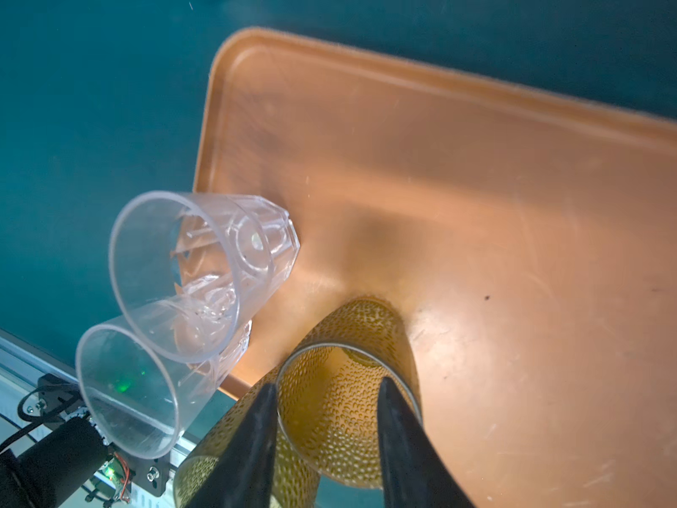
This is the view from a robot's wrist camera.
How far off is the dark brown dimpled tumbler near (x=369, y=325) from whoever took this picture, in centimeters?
That's 16.1 centimeters.
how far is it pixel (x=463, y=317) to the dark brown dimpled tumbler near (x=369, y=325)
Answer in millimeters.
Roughly 74 millimeters in a straight line.
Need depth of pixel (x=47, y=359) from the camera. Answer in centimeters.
Its depth is about 34.4 centimeters.
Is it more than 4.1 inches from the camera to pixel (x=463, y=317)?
yep
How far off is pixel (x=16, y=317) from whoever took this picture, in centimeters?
Approximately 34.4 centimeters.
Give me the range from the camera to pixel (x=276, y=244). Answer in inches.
Maybe 7.1 inches.
